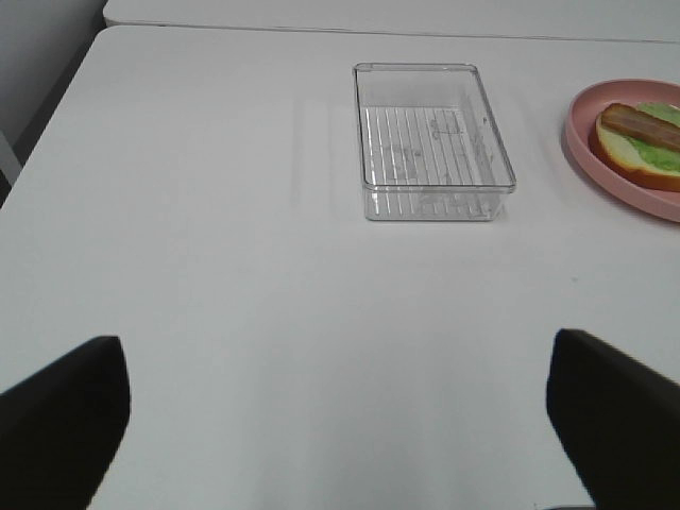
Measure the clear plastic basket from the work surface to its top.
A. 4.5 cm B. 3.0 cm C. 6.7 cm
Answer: A. 4.5 cm
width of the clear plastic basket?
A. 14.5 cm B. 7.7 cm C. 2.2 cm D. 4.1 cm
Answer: A. 14.5 cm
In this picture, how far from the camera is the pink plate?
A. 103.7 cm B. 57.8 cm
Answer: B. 57.8 cm
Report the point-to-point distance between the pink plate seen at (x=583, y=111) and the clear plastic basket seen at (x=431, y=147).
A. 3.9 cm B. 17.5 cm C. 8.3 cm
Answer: B. 17.5 cm
